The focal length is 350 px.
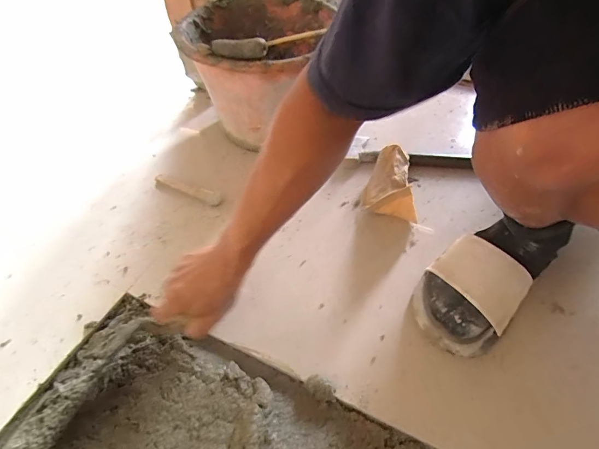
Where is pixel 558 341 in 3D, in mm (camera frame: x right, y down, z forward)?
(308, 139, 421)

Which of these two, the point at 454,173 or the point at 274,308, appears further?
the point at 454,173

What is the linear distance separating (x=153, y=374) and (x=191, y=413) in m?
0.068

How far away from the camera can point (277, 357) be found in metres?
0.422

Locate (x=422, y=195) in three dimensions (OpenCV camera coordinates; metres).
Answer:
(0.201, -0.047, 0.582)

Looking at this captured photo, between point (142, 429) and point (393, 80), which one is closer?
point (393, 80)

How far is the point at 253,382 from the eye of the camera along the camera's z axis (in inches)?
15.97

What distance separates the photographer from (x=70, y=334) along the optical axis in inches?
17.74

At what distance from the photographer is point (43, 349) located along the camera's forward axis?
0.440 metres

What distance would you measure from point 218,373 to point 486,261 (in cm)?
34.3

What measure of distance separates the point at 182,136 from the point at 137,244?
26.8 cm

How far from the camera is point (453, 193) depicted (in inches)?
23.13

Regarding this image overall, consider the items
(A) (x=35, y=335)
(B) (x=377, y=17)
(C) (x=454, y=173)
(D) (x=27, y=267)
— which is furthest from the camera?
(C) (x=454, y=173)

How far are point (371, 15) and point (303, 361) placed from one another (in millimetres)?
355

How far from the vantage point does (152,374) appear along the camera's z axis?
417 mm

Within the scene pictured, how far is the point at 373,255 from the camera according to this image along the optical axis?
0.511 m

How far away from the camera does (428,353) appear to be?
41.9 centimetres

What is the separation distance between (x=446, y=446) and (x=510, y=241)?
0.786 feet

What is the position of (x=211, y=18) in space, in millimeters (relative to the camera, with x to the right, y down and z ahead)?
(-158, -371, 640)

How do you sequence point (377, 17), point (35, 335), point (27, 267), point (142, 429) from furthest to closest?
point (27, 267), point (35, 335), point (142, 429), point (377, 17)

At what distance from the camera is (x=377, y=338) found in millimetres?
434

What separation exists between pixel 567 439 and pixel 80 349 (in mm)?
551
